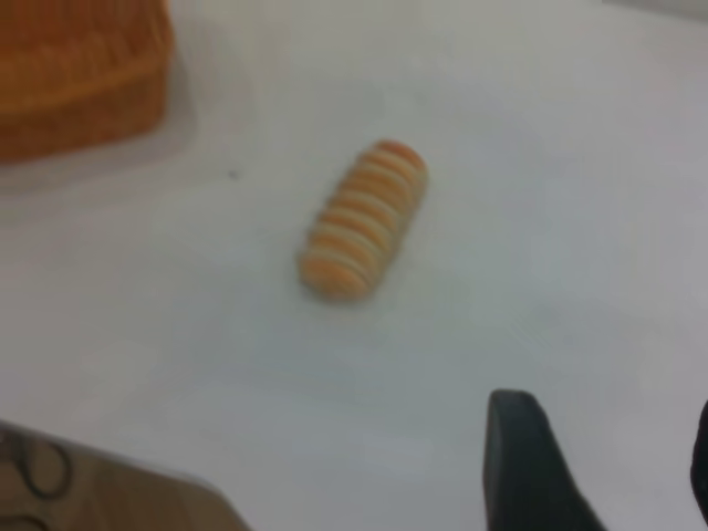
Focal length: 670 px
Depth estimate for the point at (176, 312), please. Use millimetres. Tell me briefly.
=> The range from the camera to the point at (176, 312) is 495 millimetres.
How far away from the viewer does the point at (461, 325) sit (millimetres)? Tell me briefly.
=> The distance from the camera to the point at (461, 325) is 494 millimetres.
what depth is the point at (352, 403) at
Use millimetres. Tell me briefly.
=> Looking through the camera, the point at (352, 403) is about 460 millimetres away.
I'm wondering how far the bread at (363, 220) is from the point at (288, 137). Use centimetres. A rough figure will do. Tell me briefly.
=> Taking depth into account, the point at (288, 137) and the bread at (363, 220) are 14 centimetres apart.
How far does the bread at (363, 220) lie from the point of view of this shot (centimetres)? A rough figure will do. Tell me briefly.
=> The camera sees the bread at (363, 220) at a depth of 49 centimetres.
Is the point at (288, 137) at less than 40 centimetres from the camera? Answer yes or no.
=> no
